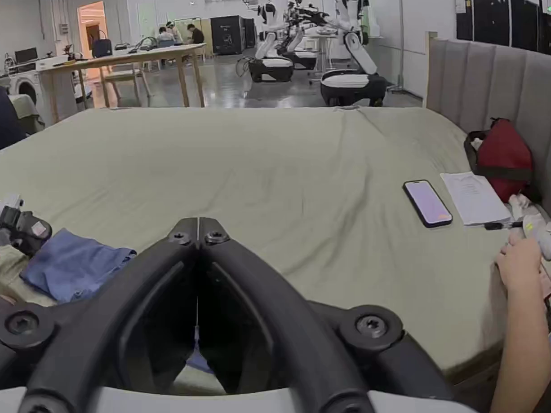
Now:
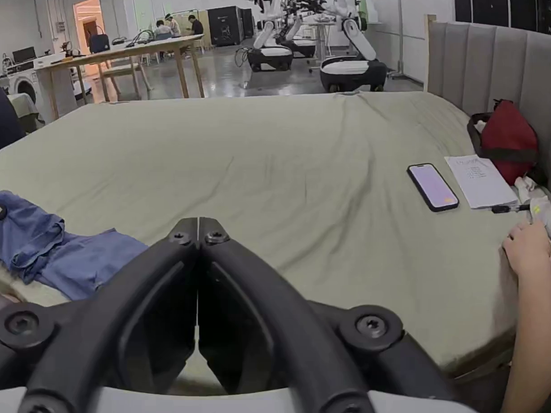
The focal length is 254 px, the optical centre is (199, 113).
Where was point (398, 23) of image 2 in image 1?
[400, 37]
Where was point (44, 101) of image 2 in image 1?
[44, 103]
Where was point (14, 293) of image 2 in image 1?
[12, 293]
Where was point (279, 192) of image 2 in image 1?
[277, 204]
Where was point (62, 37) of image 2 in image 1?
[65, 40]
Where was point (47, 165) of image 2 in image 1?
[47, 168]
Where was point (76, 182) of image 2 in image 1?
[76, 187]
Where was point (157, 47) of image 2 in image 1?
[159, 55]
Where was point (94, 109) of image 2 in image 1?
[94, 114]
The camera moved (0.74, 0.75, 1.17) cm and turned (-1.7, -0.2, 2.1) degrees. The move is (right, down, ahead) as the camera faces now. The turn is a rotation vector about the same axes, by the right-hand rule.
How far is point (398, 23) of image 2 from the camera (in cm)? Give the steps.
In image 1: (400, 37)
Lens distortion: too large to triangulate
Estimated depth ~ 250.2 cm
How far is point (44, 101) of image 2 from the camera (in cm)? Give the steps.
In image 1: (44, 103)
Lens distortion: too large to triangulate
Estimated depth ~ 256.7 cm
